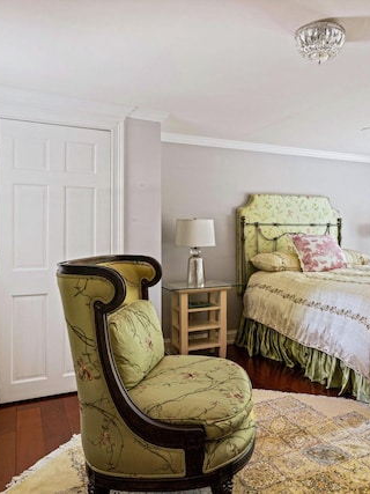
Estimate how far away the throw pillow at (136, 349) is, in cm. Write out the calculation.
Edges: (125, 304), (143, 379)
Physical size ≈ 33.9 cm
Apparent size = √((143 - 125)² + (379 - 304)²) = 77 px
Focal length ≈ 420 px
Depth = focal length × physical size / apparent size = 420 × 33.9 / 77 = 184.9 cm
